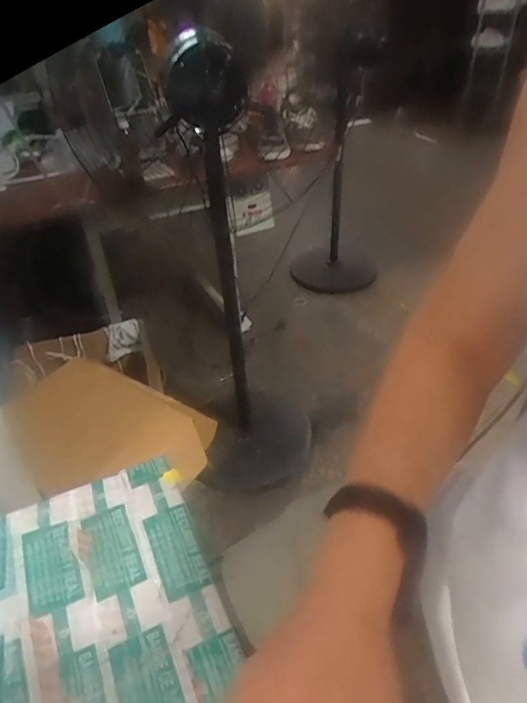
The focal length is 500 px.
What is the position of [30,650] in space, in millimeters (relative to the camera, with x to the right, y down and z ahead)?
(-225, 288, 484)

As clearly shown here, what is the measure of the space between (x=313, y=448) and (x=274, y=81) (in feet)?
4.25

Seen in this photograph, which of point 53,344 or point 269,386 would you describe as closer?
point 53,344

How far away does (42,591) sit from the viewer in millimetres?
536

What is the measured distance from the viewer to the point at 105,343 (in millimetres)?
1363

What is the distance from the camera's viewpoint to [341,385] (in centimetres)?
178.6

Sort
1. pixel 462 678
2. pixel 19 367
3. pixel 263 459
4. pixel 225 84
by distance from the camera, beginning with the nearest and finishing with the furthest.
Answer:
pixel 462 678, pixel 225 84, pixel 19 367, pixel 263 459

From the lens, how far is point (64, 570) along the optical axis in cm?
55.4

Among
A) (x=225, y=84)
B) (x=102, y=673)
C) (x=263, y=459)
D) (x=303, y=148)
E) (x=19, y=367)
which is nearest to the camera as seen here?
(x=102, y=673)

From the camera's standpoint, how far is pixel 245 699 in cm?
30.1

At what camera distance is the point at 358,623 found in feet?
1.03

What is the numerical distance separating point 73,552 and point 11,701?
5.76 inches

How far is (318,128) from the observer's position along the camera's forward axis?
1.65 meters

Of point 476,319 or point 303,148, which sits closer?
point 476,319

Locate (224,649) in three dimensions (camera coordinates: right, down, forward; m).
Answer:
(-0.037, 0.287, 0.483)

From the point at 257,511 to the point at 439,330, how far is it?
1108mm

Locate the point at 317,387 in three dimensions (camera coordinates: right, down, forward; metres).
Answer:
(0.190, 0.125, 1.758)

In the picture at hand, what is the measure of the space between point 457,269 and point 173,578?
0.42 meters

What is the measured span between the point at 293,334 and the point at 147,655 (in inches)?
60.77

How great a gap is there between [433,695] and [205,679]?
0.668 feet

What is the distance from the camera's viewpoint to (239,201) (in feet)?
5.16

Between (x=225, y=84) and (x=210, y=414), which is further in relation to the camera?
(x=210, y=414)

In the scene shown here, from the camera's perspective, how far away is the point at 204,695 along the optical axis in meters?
0.46
